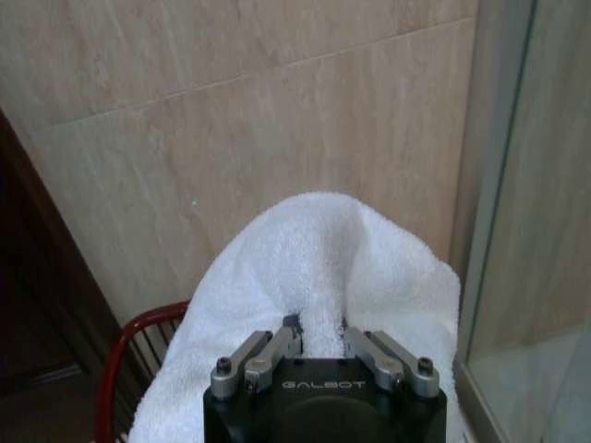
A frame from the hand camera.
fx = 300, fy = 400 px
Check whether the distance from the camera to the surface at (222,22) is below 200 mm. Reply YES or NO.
NO
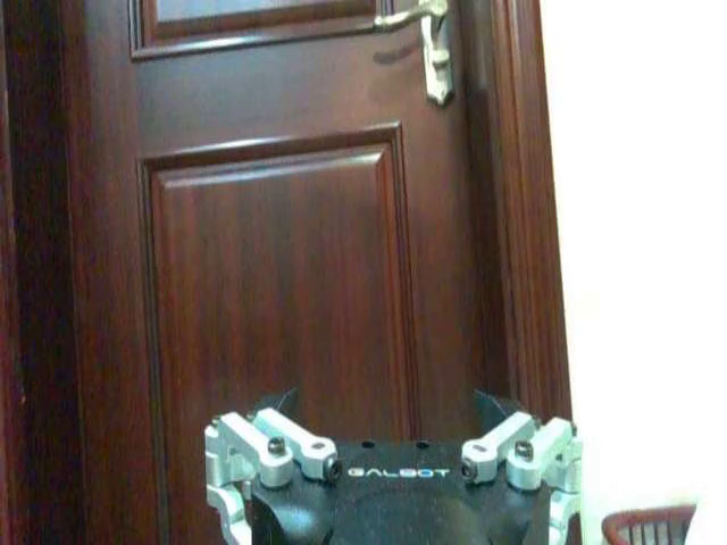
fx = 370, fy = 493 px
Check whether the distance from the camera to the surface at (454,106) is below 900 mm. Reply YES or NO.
YES
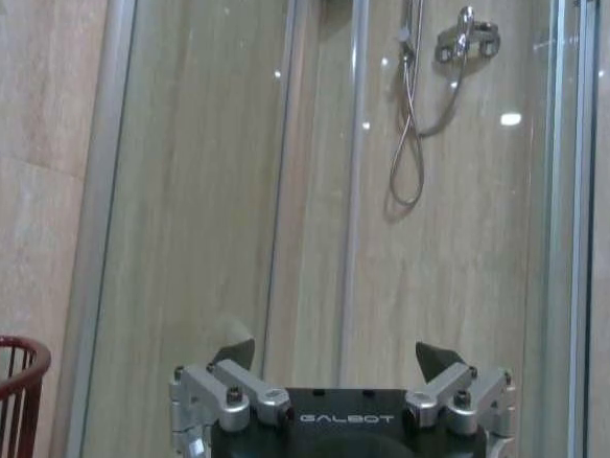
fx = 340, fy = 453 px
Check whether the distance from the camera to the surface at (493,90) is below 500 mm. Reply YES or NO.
NO
